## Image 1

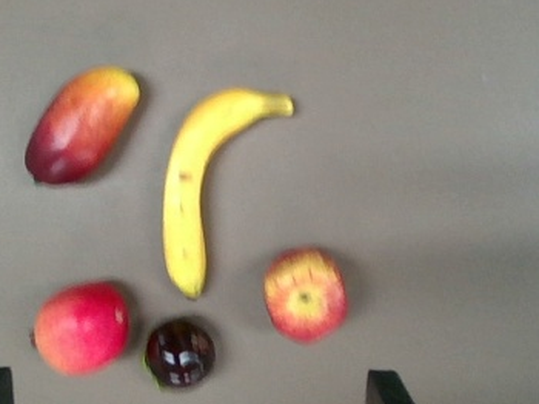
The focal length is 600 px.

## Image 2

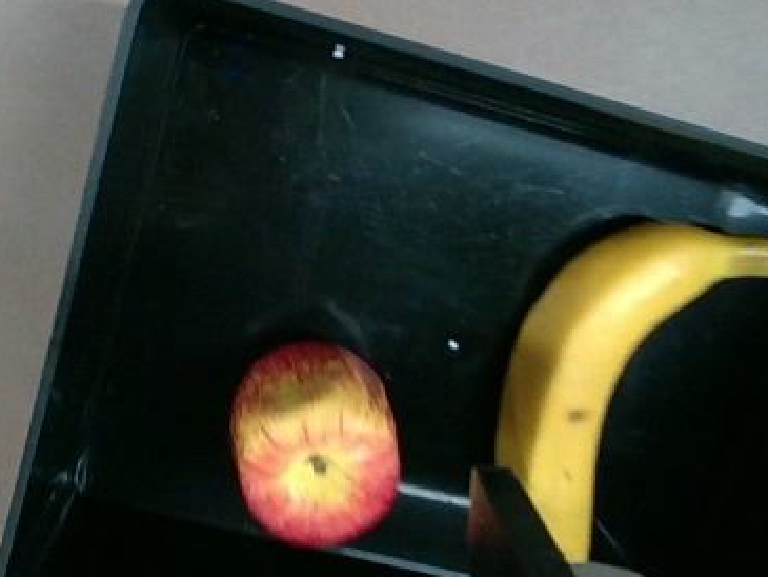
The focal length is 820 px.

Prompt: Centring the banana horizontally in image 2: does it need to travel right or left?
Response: left

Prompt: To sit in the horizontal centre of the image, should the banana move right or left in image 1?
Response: right

